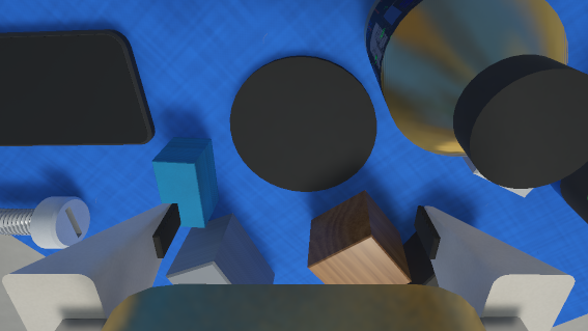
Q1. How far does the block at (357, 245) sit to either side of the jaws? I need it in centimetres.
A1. For the block at (357, 245): 3.4 centimetres to the right.

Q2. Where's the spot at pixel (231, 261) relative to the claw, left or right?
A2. I'm going with left.

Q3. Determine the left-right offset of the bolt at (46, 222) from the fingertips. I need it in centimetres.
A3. 17.6 centimetres to the left, approximately.

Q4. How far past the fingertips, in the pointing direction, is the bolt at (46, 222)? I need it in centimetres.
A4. 7.6 centimetres more.

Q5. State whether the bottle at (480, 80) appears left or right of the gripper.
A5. I'm going with right.

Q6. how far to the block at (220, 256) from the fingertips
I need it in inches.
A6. approx 4.3 inches

